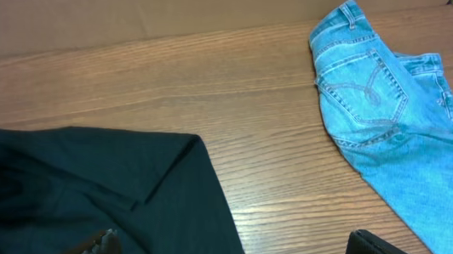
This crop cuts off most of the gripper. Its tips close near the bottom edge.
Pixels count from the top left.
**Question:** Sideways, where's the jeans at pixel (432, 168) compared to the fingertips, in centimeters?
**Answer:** right by 30.2 centimeters

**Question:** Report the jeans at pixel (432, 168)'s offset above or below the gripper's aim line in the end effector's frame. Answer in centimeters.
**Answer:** down by 13.6 centimeters

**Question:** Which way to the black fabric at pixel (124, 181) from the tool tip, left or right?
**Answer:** left

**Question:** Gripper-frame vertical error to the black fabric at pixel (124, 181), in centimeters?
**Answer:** down by 16.4 centimeters

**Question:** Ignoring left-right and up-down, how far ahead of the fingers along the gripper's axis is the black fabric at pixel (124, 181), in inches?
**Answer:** 11.7 inches

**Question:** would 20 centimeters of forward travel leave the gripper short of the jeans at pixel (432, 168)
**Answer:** yes

